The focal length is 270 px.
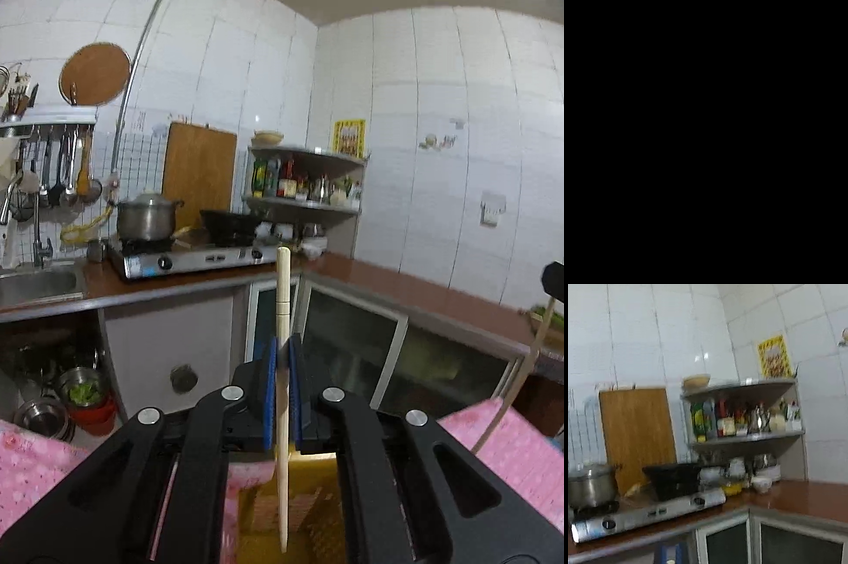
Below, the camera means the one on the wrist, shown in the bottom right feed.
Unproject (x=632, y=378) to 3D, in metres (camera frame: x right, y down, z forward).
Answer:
(-0.455, -0.291, 1.607)

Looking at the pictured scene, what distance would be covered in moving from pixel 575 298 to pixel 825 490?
1.855 metres

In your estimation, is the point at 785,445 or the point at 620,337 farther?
the point at 785,445

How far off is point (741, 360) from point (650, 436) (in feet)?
3.120

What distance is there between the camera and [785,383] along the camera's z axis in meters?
1.646

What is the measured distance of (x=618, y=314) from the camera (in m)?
1.608

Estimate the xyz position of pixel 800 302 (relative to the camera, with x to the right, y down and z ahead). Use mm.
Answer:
(604, -798, 1546)

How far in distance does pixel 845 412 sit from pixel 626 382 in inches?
50.62

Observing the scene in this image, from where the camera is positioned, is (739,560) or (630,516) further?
(739,560)

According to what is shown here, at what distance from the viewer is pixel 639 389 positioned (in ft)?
5.271

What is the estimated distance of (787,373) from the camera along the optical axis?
5.644ft

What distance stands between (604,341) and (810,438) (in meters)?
1.387

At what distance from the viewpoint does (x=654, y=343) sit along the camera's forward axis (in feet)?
5.683

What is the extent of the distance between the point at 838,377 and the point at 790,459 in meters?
0.635

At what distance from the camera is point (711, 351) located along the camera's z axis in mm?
1999

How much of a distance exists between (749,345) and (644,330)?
766 mm

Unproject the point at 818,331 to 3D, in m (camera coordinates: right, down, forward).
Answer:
(0.671, -0.585, 1.482)

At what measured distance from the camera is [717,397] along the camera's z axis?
1.716 m

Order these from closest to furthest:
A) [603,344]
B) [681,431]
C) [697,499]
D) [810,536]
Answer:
1. [810,536]
2. [697,499]
3. [603,344]
4. [681,431]

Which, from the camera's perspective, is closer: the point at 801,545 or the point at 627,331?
the point at 801,545

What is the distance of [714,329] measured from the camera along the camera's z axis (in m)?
2.047

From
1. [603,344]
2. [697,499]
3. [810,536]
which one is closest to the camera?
[810,536]

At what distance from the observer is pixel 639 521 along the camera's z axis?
3.288ft
